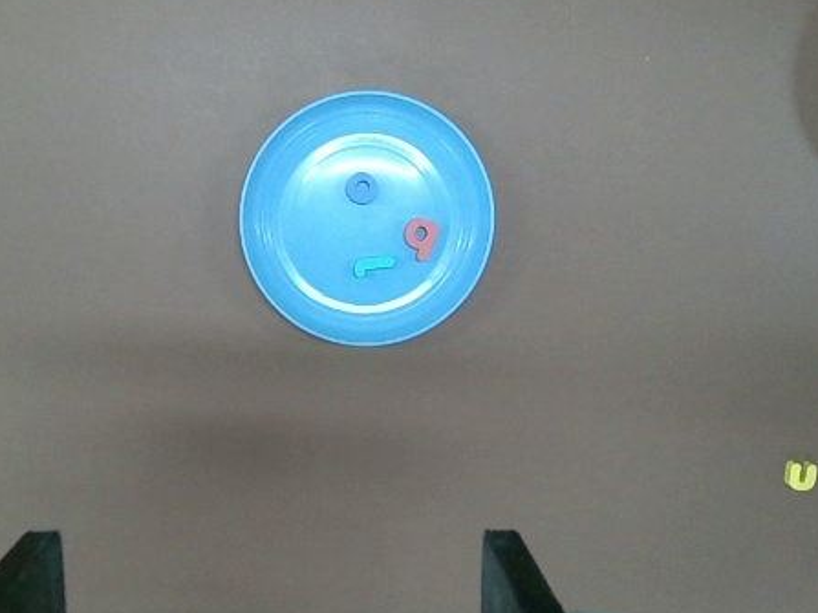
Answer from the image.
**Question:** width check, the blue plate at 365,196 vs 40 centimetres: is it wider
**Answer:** Nope.

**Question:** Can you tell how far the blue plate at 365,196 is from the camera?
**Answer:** 57 centimetres.

